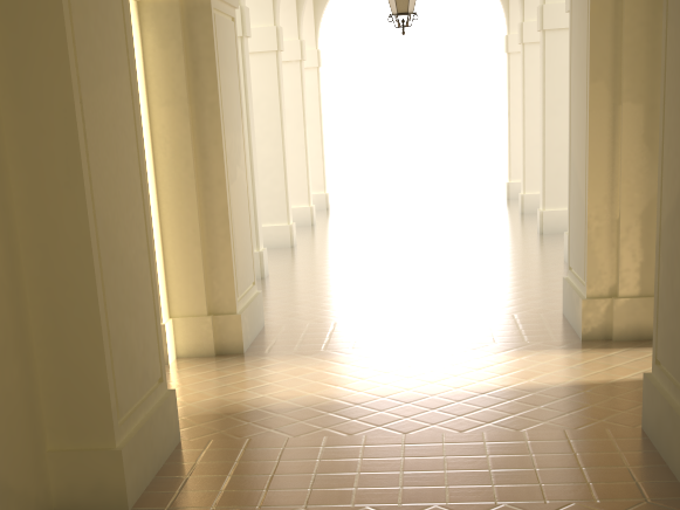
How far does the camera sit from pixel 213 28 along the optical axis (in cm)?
1050

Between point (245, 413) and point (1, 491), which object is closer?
point (1, 491)

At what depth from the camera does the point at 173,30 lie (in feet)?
34.2

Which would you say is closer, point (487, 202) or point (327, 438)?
point (327, 438)

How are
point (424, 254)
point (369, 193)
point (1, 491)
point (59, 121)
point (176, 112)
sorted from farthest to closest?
1. point (369, 193)
2. point (424, 254)
3. point (176, 112)
4. point (59, 121)
5. point (1, 491)

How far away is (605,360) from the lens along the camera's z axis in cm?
966

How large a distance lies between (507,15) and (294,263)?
38.8ft

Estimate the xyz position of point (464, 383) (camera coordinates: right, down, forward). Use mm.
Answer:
(1109, 1143, 9143)

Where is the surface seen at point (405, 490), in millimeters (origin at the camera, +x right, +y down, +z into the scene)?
(429, 1523, 6534)

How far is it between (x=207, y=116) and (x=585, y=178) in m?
3.83

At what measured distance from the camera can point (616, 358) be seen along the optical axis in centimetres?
973

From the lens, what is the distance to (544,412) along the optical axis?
811 cm

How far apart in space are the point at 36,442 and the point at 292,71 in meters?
17.8

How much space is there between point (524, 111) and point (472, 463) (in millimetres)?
16882

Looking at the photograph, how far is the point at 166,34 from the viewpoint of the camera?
10422 millimetres

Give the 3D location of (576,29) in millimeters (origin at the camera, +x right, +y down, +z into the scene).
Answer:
(2411, -2265, 11087)

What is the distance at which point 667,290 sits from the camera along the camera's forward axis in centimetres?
700

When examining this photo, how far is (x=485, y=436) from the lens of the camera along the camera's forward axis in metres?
7.57

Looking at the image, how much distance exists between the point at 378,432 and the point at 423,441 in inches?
16.9

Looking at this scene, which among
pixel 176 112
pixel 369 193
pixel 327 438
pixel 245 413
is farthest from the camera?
pixel 369 193

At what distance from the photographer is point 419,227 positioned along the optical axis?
860 inches

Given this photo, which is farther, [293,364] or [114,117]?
[293,364]

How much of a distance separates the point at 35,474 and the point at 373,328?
19.9 ft
